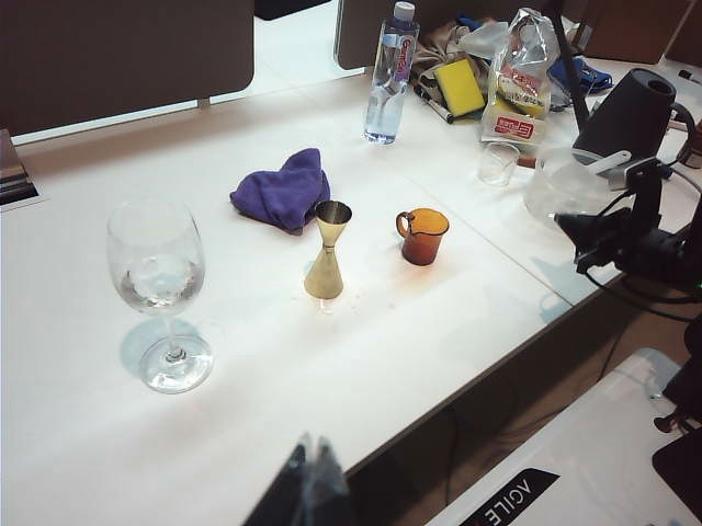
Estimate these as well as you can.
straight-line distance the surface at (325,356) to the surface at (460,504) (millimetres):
209
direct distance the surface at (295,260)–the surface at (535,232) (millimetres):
392
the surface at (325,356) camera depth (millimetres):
580
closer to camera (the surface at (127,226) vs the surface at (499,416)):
surface at (127,226)
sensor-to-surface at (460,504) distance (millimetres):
489
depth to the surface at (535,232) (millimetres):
803
